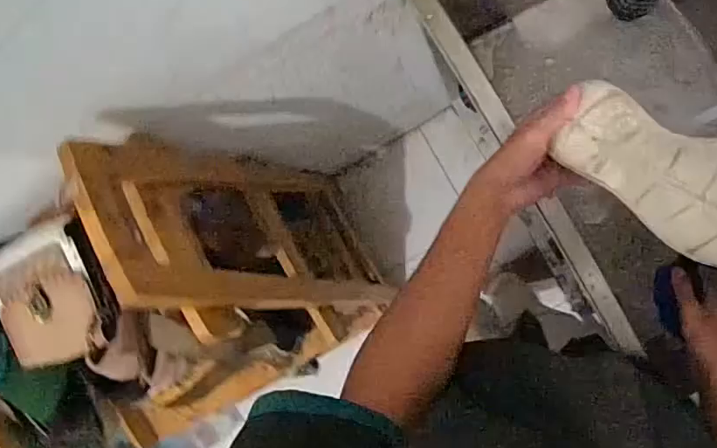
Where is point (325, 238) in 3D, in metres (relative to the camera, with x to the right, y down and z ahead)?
(-0.077, 0.033, 1.245)

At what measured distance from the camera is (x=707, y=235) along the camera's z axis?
0.347 metres

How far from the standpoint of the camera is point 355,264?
1.298 metres

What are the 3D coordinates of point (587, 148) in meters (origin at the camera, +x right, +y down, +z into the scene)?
(0.195, -0.066, 0.430)

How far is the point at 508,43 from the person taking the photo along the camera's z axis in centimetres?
72.2

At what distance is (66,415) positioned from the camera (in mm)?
638

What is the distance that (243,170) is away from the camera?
0.850 meters

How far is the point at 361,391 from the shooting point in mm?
404

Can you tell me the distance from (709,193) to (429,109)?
0.912m

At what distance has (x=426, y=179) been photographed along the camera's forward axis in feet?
4.306

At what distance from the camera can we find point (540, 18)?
708mm

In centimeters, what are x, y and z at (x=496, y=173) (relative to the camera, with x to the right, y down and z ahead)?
(12.3, -4.6, 46.9)

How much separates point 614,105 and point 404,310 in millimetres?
254

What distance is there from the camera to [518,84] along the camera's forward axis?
72.4cm
